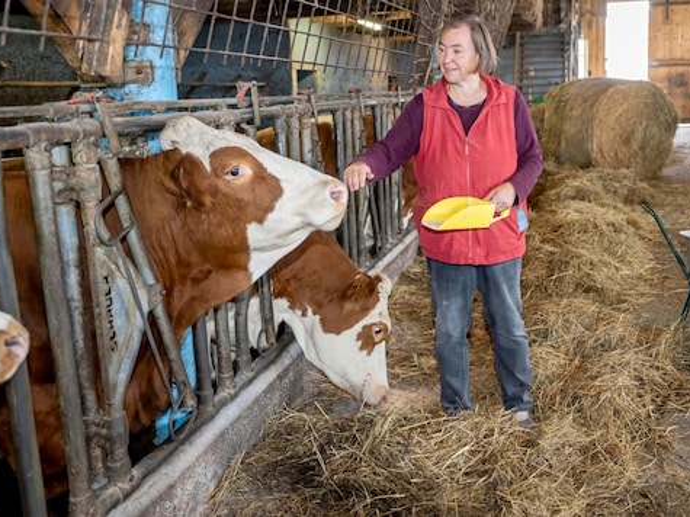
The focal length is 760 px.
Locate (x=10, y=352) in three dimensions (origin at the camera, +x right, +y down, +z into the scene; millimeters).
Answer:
(-541, 152, 1275)

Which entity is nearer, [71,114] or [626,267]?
[71,114]

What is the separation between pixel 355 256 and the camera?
471 centimetres

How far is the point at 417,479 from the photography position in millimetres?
2669

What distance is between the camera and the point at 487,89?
2959 millimetres

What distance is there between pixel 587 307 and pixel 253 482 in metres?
2.60

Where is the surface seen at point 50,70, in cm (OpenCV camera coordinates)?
(-255, -163, 678)

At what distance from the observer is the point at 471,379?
3811 millimetres

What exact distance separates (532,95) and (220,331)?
58.4 feet

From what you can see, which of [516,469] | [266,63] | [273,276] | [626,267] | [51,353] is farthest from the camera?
[266,63]

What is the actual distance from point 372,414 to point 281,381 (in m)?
0.44

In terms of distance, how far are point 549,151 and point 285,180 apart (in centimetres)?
998

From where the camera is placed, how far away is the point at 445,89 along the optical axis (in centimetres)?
299

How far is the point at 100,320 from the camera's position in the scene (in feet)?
6.94

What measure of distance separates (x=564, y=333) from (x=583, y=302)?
59 cm

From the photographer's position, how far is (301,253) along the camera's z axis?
342cm

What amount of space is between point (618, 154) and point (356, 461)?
29.7 ft

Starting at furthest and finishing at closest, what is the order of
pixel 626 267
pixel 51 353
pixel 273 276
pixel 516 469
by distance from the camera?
pixel 626 267 > pixel 273 276 > pixel 516 469 > pixel 51 353

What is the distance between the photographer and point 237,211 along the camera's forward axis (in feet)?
7.76

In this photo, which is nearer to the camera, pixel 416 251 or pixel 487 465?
pixel 487 465

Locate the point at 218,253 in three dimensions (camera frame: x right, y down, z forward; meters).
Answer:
(-0.40, -0.02, 2.46)

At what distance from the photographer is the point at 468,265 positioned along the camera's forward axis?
3049 millimetres

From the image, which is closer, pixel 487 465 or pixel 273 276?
pixel 487 465
